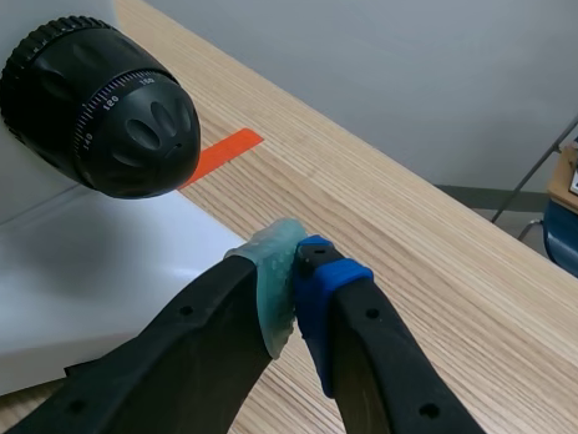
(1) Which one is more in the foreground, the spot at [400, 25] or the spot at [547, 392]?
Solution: spot at [547, 392]
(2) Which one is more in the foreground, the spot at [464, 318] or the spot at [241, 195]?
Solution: spot at [464, 318]
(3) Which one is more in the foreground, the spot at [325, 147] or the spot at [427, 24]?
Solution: spot at [325, 147]
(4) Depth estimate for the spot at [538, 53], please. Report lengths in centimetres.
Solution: 104.6
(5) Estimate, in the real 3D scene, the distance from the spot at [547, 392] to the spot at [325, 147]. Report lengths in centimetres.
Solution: 24.1
